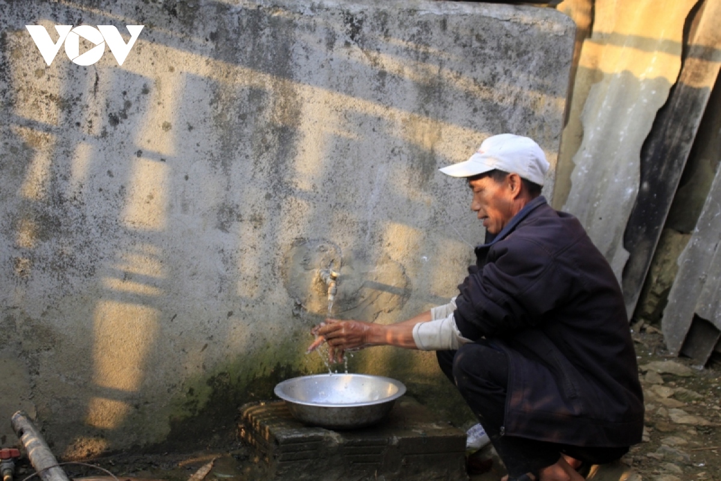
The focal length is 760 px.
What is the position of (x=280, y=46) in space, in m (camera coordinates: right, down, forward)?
(-0.35, -0.84, 3.31)

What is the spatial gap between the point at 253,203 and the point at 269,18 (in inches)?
31.5

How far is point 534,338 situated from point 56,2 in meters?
2.27

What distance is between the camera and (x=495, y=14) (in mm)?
3523

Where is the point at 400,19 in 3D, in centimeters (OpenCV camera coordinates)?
(18, -99, 342)

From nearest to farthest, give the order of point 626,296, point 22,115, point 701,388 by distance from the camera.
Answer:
point 22,115
point 701,388
point 626,296

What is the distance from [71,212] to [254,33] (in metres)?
1.08

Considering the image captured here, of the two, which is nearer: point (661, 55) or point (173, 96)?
point (173, 96)

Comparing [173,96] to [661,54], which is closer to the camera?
[173,96]

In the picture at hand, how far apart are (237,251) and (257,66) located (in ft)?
2.66

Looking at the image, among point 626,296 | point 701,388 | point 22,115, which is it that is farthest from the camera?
point 626,296

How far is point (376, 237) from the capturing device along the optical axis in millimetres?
3555

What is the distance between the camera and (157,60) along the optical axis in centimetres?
318

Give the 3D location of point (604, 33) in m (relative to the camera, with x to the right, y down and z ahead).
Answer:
(1.94, -1.64, 6.04)

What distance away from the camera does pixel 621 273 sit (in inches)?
215

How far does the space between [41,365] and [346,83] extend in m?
1.78

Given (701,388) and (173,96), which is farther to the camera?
(701,388)

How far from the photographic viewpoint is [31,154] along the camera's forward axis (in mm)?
3072

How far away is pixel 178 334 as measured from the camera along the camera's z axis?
3.35 m

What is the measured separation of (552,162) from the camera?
363cm

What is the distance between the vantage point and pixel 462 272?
367cm

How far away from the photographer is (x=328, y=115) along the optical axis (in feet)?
11.2

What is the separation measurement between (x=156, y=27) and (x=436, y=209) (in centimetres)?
148
